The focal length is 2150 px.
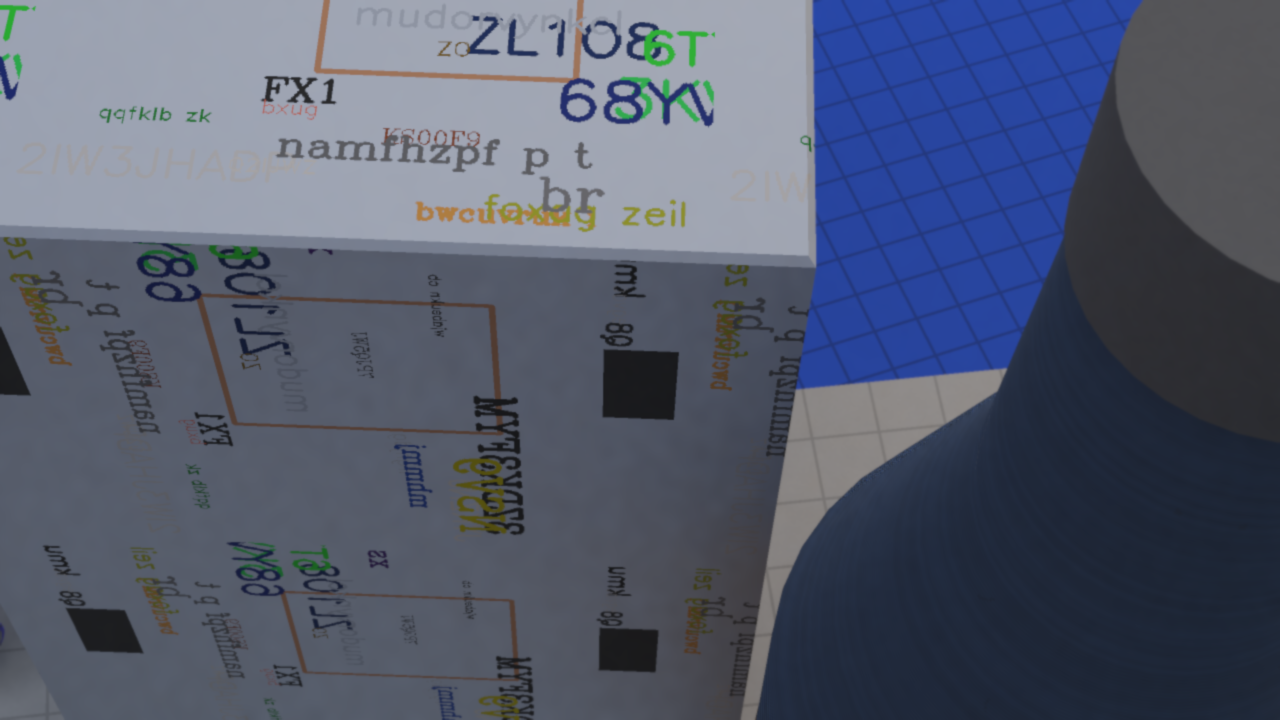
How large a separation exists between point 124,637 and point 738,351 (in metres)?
0.108

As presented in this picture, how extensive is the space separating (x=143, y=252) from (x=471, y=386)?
3.8cm

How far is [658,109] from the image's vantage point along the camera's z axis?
21.1 cm

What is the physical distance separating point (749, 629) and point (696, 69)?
0.287 feet

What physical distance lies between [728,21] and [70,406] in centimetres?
8.1

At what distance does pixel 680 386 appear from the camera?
22.2 cm

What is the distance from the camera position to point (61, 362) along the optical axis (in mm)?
221

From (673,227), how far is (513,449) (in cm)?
4.2

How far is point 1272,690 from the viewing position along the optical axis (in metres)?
0.178

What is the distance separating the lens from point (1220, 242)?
0.427 ft

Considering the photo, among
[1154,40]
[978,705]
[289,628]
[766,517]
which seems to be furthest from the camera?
[289,628]

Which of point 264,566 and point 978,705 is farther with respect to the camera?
point 264,566

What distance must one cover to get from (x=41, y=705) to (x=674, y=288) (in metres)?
0.194

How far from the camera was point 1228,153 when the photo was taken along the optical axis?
134 mm

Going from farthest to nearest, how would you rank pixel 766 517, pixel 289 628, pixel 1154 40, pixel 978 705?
pixel 289 628 > pixel 766 517 > pixel 978 705 > pixel 1154 40

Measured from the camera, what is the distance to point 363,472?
0.240m

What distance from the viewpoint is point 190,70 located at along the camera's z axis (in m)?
0.212

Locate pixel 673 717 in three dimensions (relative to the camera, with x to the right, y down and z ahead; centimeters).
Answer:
(0.5, 5.0, 30.0)

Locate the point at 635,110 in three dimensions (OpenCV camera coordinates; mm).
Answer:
(0, -24, 210)

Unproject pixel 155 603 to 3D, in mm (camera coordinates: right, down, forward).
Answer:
(-61, 31, 272)

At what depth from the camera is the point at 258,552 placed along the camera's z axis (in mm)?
258

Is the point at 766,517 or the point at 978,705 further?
the point at 766,517
